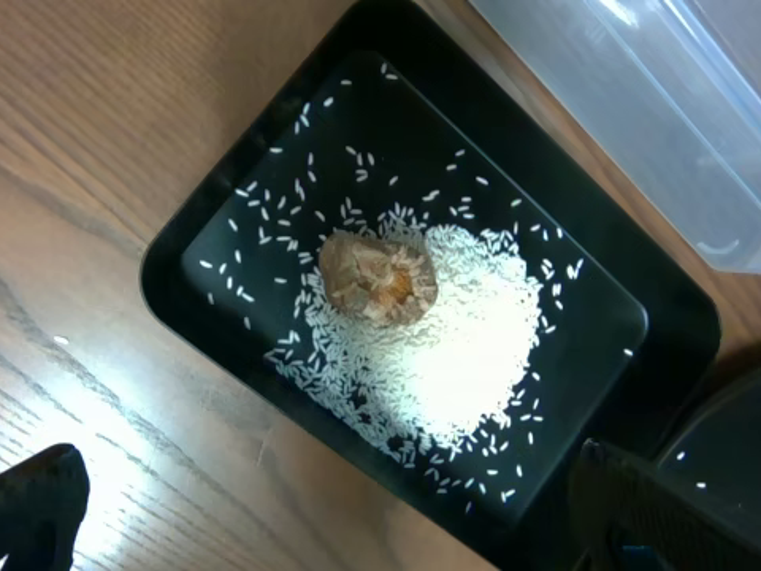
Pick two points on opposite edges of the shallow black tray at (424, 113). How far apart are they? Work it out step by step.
Real span ≈ 28.0 cm
Edge pixels: (250, 132), (641, 452)
Apparent span = √((641 - 250)² + (452 - 132)²) = 505 px
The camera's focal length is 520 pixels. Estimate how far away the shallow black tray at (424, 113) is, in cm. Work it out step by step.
Distance from the camera = focal length × real span / apparent span = 520 × 28.0 / 505 = 28.8 cm
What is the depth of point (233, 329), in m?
0.263
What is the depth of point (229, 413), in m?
0.267
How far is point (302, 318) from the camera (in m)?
0.270
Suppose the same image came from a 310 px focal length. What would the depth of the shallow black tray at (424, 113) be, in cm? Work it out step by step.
Distance from the camera = focal length × real span / apparent span = 310 × 28.0 / 505 = 17.2 cm
